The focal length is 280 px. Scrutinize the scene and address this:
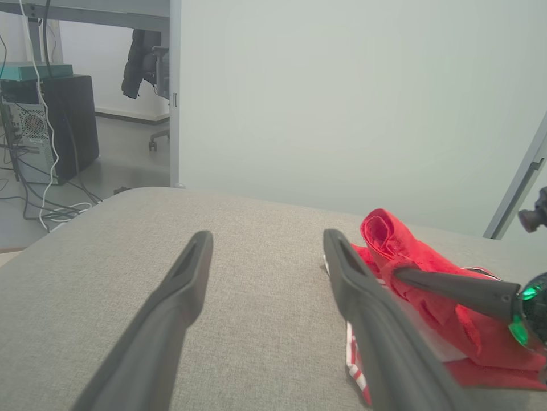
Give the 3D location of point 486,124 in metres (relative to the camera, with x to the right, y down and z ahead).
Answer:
(0.573, -0.220, 0.746)

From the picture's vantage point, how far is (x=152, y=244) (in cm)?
35.4

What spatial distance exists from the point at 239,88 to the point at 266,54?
0.370ft

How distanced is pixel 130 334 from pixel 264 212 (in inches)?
17.26

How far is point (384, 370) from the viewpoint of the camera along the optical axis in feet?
0.190

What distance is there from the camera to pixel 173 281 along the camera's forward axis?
7.6cm

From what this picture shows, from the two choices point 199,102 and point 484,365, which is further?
point 199,102

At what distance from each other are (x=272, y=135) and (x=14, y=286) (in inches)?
26.41

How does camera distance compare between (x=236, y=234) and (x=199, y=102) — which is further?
(x=199, y=102)

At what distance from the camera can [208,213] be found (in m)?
0.458

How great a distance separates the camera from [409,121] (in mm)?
765

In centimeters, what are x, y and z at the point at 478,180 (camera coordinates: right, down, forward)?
(59.5, -7.4, 79.9)

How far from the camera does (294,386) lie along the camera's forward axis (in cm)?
21.3

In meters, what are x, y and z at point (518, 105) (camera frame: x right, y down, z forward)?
(0.646, -0.264, 0.722)

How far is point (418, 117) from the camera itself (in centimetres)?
76.0

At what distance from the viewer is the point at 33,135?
1089mm

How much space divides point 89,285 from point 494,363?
37.7cm

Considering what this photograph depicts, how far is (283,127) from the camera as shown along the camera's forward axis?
2.648 ft

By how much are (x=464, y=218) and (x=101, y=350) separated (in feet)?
3.152

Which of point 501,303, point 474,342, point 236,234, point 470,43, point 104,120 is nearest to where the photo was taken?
point 501,303

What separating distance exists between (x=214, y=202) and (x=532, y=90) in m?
0.855

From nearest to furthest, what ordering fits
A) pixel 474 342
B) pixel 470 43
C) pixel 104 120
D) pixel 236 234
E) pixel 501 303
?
pixel 501 303
pixel 474 342
pixel 236 234
pixel 470 43
pixel 104 120
